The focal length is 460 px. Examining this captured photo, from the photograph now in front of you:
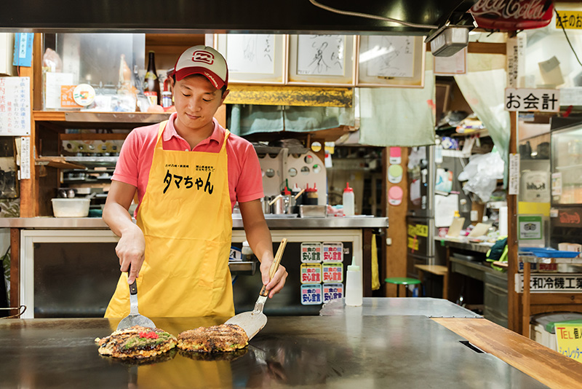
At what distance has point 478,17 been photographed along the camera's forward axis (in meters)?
3.64

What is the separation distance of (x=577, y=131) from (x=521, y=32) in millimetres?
977

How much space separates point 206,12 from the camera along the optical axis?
4.86 feet

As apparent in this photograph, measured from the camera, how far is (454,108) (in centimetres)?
669

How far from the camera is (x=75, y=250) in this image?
3.10 m

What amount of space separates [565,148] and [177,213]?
348 cm

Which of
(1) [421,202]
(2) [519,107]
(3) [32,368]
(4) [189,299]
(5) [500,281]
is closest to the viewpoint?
(3) [32,368]

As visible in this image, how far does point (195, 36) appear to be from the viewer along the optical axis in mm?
3947

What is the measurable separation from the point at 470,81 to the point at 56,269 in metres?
3.86

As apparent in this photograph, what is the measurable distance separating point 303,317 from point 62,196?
3.00 m

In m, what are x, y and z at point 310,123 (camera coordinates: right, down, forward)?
(0.16, -0.60, 3.92)

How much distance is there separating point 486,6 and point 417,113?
3.43ft

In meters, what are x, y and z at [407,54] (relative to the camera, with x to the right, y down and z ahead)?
(0.97, -1.16, 3.84)

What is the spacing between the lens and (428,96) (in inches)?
170

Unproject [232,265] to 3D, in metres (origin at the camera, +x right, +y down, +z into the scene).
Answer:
(-0.37, 0.45, 2.95)

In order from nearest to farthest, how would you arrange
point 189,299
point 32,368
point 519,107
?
point 32,368 < point 189,299 < point 519,107

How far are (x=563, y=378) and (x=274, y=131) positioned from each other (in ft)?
10.2

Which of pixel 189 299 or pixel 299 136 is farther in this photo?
pixel 299 136

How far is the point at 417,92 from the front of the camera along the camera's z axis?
14.2ft

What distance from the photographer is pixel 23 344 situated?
121 centimetres

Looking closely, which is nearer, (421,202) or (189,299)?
(189,299)

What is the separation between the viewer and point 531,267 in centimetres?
379

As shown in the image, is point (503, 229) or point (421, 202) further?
point (421, 202)
